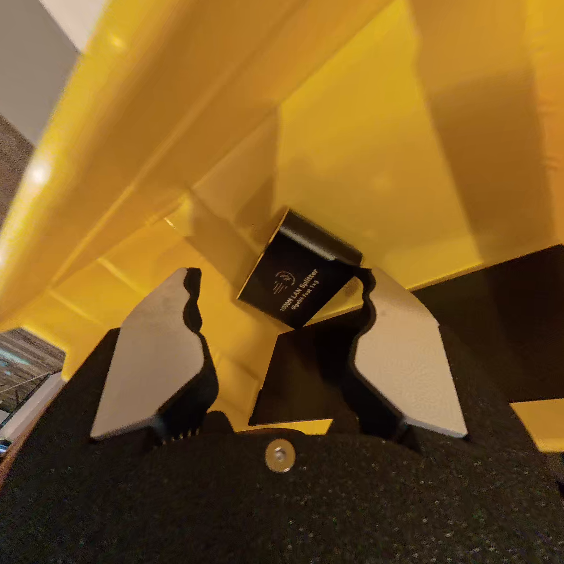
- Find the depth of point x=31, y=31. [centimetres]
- 11.5 centimetres
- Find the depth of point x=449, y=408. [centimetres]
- 6.2 centimetres
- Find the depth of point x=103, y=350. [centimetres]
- 7.5 centimetres
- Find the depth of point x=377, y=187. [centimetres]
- 12.8 centimetres
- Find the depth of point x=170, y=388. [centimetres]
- 6.5 centimetres
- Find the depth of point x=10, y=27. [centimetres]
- 11.6 centimetres
